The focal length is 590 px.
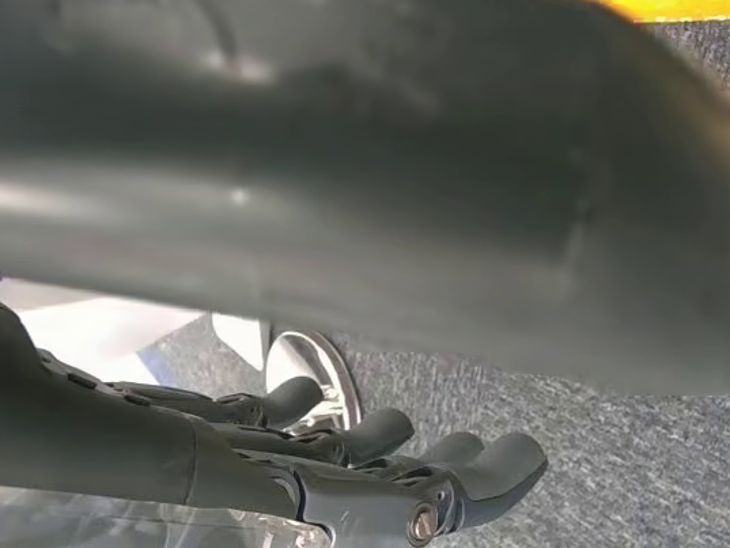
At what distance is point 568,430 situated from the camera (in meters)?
0.773

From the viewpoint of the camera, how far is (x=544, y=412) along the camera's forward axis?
2.632 ft

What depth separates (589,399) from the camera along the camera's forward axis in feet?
2.439

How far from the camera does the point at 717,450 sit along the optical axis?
24.49 inches

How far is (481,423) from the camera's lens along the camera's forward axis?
899 mm

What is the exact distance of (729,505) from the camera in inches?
24.26

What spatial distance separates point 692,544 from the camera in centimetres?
65.2

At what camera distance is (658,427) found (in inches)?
26.54

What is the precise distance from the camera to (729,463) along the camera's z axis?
2.011 feet
